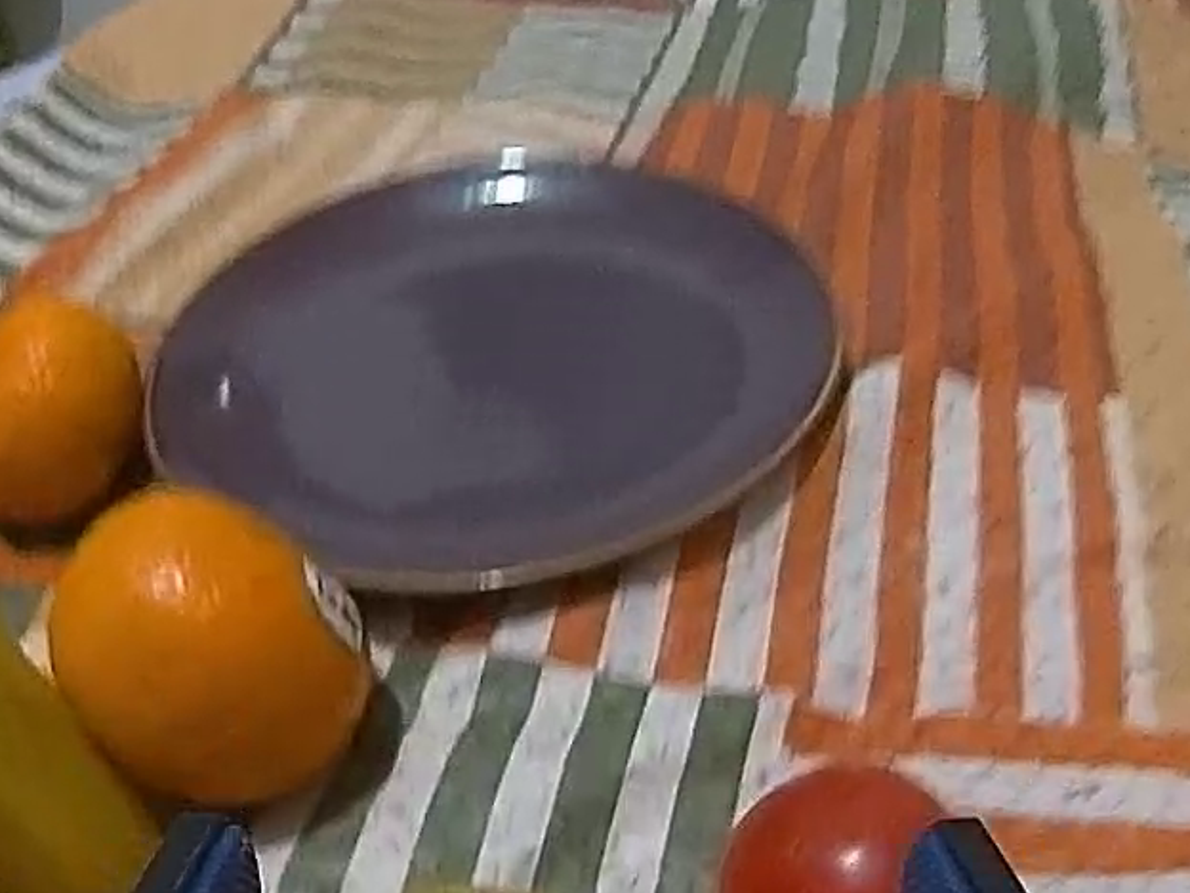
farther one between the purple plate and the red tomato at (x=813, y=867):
purple plate
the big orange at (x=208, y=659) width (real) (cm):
7
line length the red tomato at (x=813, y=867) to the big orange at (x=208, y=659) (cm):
11
